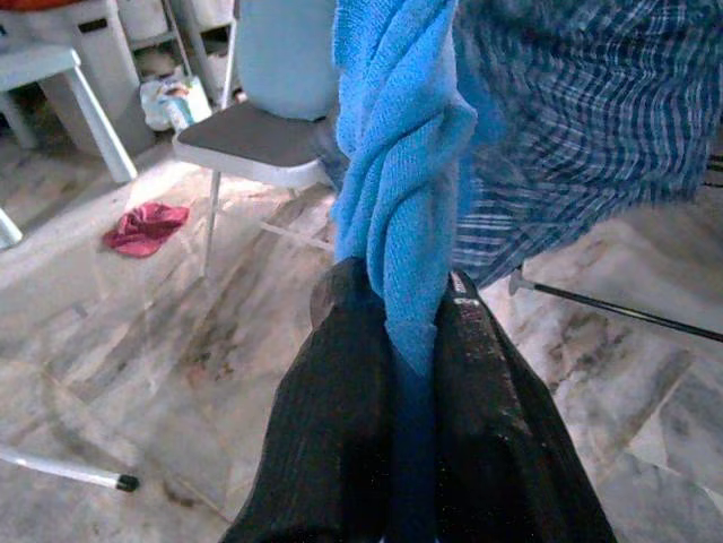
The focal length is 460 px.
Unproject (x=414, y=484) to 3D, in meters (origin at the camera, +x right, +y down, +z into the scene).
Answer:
(0.007, 0.031, 0.067)

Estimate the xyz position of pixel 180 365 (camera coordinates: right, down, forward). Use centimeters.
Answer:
(-41.2, 21.5, 101.5)

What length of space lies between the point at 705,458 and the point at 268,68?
1.129 metres

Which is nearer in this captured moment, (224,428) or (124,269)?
(224,428)

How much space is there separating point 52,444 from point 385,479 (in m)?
1.082

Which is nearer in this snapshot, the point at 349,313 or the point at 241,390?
the point at 349,313

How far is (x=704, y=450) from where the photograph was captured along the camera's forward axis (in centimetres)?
83.6

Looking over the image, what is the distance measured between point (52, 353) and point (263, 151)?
0.699 meters

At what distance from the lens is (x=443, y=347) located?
0.068 metres

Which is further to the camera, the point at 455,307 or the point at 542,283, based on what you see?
the point at 542,283

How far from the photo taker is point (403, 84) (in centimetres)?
7.7

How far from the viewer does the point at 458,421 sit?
0.060 meters

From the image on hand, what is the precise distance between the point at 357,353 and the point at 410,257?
1.9cm

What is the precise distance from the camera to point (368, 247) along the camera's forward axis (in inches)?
3.05

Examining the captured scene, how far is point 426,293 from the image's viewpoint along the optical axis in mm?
72

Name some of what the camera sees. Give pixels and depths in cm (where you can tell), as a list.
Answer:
- twisted blue cloth (395,169): 7.6 cm
- red rag (140,226)

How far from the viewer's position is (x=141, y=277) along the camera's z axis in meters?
1.237

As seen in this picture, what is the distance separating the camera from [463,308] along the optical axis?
73 mm
